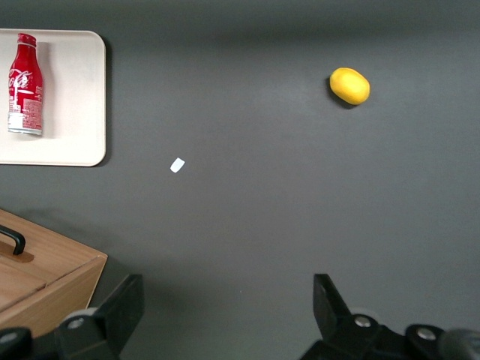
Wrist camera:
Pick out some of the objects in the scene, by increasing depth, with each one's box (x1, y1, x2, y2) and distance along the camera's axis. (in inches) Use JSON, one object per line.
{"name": "wooden box", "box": [0, 210, 107, 337], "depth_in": 18.3}
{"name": "red coca-cola bottle", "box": [8, 33, 43, 135], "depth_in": 21.1}
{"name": "yellow lemon", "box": [330, 68, 370, 105], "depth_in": 21.2}
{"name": "white tray", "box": [0, 29, 106, 166], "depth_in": 22.9}
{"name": "small white object", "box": [170, 158, 185, 172], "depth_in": 23.3}

